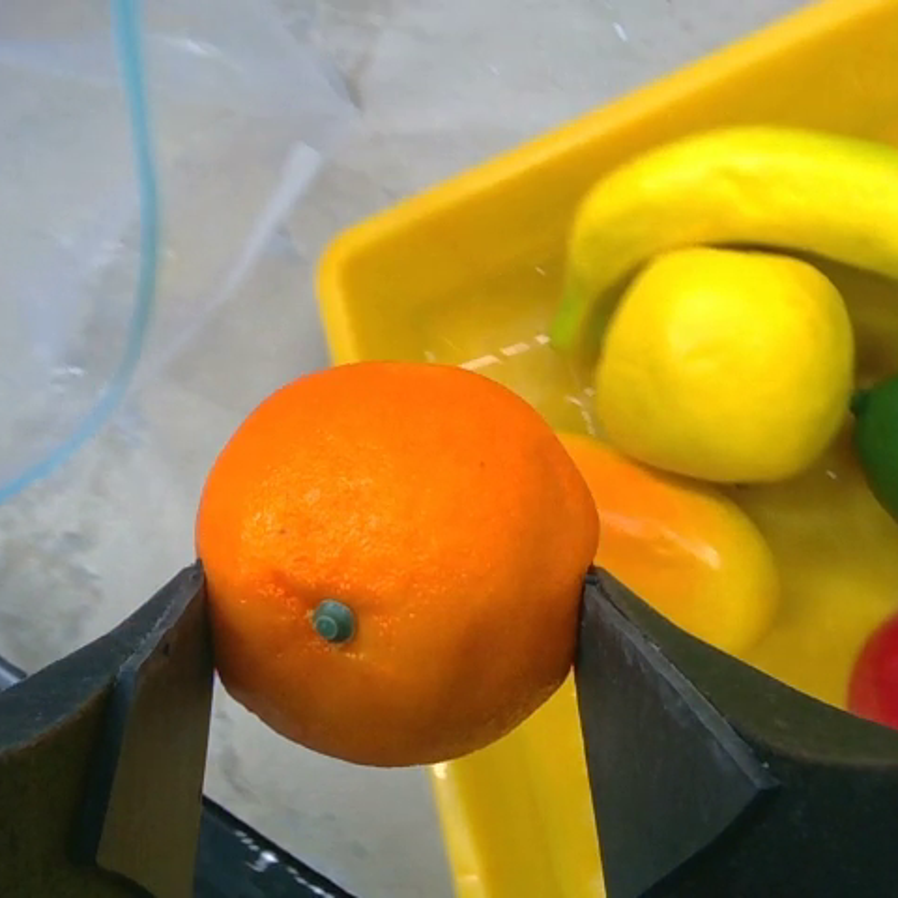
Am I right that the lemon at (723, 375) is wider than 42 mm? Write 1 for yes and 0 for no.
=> 1
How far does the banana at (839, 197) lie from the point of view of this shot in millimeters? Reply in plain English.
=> About 226 mm from the camera.
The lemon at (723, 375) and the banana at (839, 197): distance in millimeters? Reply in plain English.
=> Close to 58 mm.
